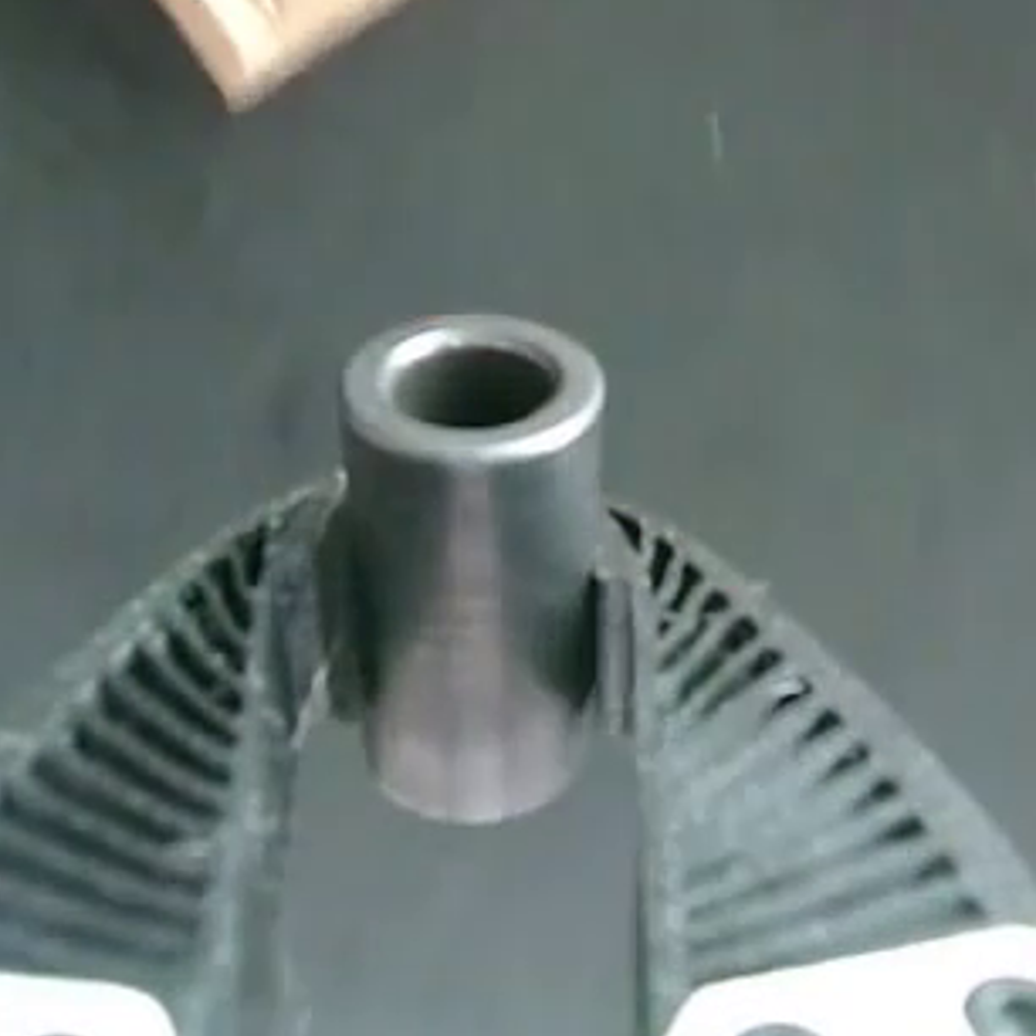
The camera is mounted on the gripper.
How wide is the dark sleeve, so I know how far to open the claw?
Answer: Around 20mm across.
From end to end, how long is the dark sleeve?
Answer: Roughly 42mm at its longest.
What is the distance between the camera and the dark sleeve?
Answer: The depth is 118mm.
